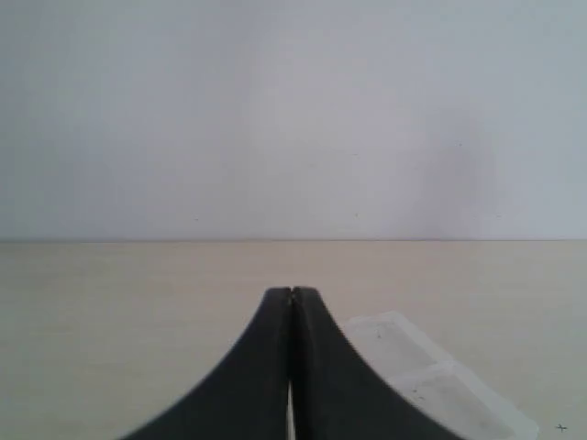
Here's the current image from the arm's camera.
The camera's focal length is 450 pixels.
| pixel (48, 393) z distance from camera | 394 mm |
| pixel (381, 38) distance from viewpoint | 628 mm |
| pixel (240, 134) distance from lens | 654 mm |
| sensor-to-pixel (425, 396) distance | 411 mm |
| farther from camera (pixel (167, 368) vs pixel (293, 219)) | pixel (293, 219) |
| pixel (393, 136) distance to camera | 686 mm |
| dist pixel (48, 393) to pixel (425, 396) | 331 mm |
